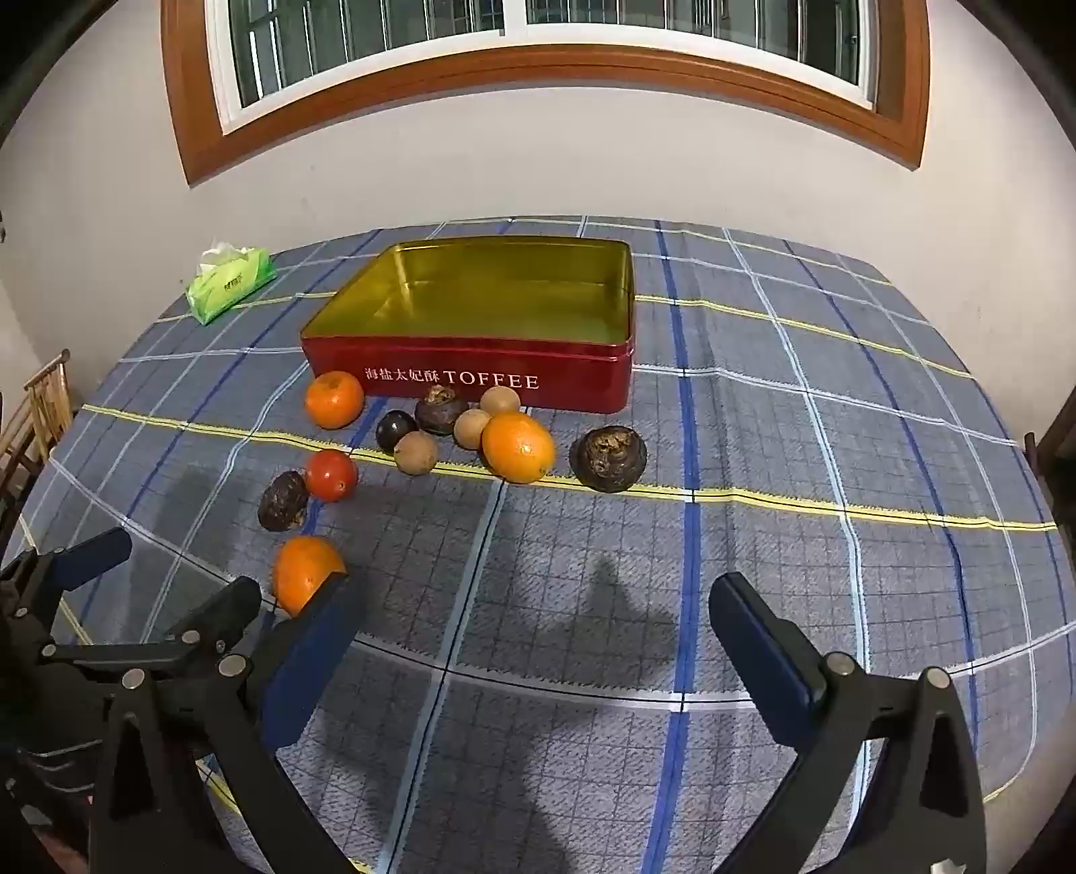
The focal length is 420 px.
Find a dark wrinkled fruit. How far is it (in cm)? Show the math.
Position in the image: (606, 459)
Edge pixels: (569, 459), (647, 459)
Span in the image = 647 - 569 = 78 px
True span ≈ 4.1 cm
Distance = focal length × true span / span in the image = 420 × 4.1 / 78 = 22.1 cm
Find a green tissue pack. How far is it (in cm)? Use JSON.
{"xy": [229, 274], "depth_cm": 41.9}
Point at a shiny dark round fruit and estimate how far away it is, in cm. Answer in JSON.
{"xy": [394, 423], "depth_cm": 23.3}
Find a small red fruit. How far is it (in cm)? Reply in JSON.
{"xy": [330, 474], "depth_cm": 21.1}
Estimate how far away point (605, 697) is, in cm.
15.2
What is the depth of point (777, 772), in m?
0.12
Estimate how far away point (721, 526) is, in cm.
20.0
